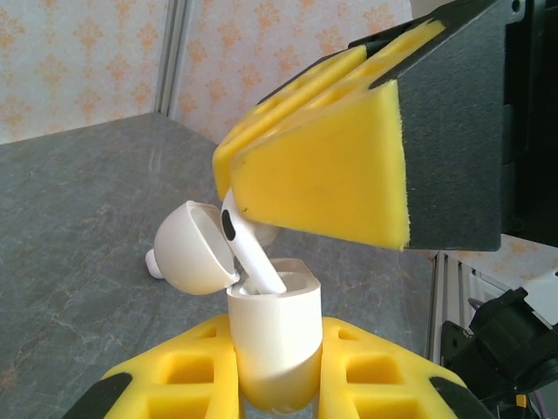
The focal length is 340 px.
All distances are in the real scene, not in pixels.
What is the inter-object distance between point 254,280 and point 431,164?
0.141 ft

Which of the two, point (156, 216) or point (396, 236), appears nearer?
point (396, 236)

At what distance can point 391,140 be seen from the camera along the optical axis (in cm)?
6.4

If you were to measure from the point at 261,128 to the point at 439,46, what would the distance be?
46mm

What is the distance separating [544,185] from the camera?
0.093 m

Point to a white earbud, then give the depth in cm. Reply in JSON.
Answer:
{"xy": [253, 257], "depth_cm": 7.4}

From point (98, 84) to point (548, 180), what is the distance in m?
0.758

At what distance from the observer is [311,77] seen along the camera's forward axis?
0.109 m

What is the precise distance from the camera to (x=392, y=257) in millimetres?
641

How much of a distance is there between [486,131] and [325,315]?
425 millimetres

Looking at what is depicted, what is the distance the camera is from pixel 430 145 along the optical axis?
0.220 ft

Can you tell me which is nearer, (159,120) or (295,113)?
(295,113)

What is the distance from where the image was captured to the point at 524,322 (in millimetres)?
357

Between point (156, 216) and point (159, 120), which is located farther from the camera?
point (159, 120)

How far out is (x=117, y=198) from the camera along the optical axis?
1.708 ft

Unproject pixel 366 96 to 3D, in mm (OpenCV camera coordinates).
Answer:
(17, -21, 64)

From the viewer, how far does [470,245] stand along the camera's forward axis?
0.079 m

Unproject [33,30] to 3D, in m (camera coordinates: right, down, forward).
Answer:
(-0.373, -0.277, 0.525)

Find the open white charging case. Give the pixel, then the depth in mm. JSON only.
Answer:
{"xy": [275, 336], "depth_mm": 67}
